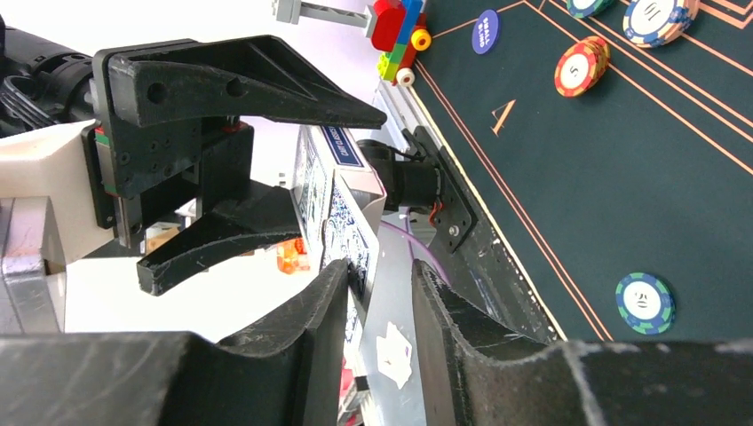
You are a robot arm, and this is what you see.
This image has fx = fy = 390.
1. Check whether the blue-white chip at (x=644, y=296) measures more than 0.02 metres from side to side. Return JSON.
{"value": true}
2. Say the depth of the blue-white chip at (x=644, y=296). [m] Return JSON.
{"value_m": 0.277}
